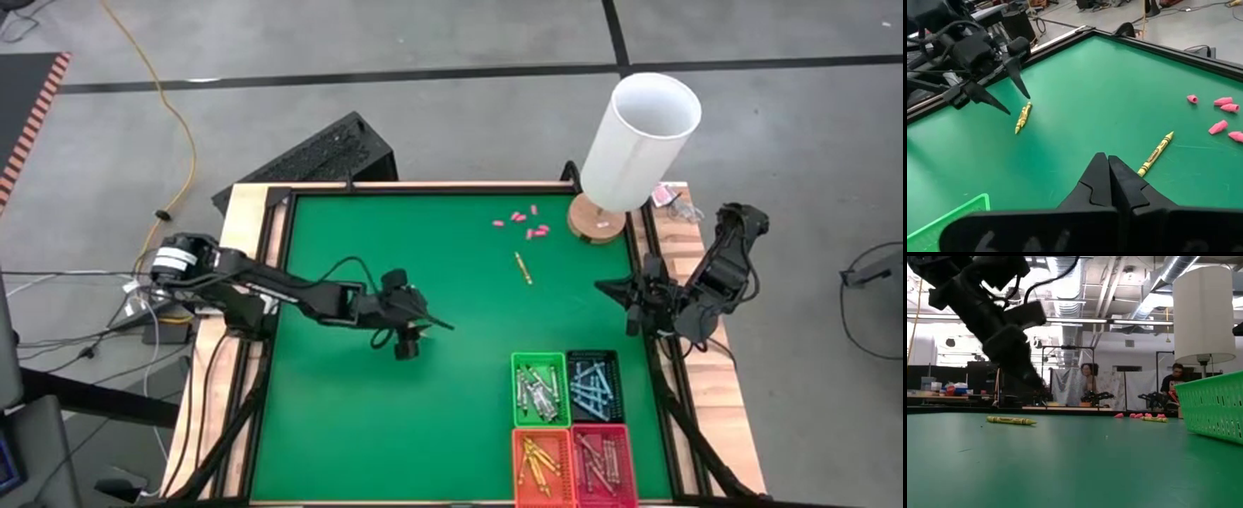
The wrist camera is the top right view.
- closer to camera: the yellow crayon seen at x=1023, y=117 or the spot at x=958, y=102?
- The spot at x=958, y=102.
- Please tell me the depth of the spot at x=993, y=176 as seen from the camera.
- 41.0 centimeters.
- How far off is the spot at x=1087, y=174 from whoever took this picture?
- 8.1 centimeters.
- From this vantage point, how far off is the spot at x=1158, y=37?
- 286.2 centimeters.
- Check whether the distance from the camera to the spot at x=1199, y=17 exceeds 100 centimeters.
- Yes.
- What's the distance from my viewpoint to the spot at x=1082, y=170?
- 34.9 centimeters.
